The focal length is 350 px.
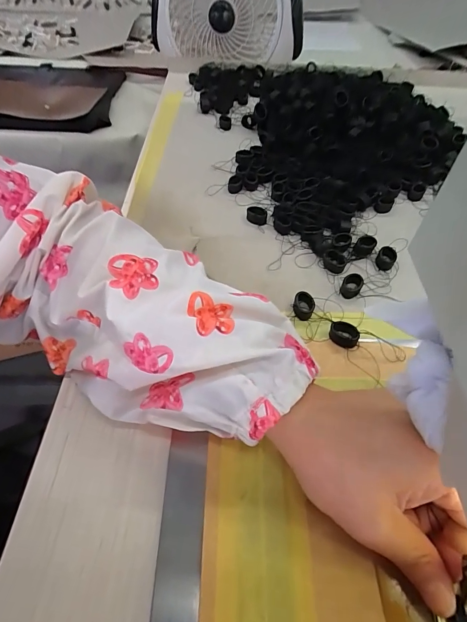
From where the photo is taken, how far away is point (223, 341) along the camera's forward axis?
0.178 metres

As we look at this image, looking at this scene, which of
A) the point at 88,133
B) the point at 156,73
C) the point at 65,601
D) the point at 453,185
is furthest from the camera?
the point at 156,73

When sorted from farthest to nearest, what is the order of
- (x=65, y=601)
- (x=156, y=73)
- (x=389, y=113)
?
(x=156, y=73), (x=389, y=113), (x=65, y=601)

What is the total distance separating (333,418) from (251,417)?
39 millimetres

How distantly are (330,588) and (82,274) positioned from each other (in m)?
0.207

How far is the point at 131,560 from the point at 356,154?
1.307 ft

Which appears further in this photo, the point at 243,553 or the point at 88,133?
the point at 88,133

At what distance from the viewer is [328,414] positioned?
6.58 inches

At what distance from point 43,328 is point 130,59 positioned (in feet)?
2.814

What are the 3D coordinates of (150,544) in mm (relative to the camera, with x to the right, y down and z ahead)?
(-42, 119, 179)

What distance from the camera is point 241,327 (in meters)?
0.184

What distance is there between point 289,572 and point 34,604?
0.392ft

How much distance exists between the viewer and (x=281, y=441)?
170 millimetres

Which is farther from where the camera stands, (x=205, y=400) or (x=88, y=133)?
(x=88, y=133)

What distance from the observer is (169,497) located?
0.633 feet

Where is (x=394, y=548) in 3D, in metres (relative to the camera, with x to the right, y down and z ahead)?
(0.071, 0.105, 0.154)

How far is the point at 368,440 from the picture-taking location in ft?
0.517

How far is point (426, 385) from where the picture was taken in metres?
0.139

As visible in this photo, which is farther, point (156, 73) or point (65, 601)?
point (156, 73)

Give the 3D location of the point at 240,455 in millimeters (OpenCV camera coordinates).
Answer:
(4, 83, 202)

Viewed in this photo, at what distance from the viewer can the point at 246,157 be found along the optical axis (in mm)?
385

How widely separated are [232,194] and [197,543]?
299 millimetres

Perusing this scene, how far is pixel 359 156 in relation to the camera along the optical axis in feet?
1.230
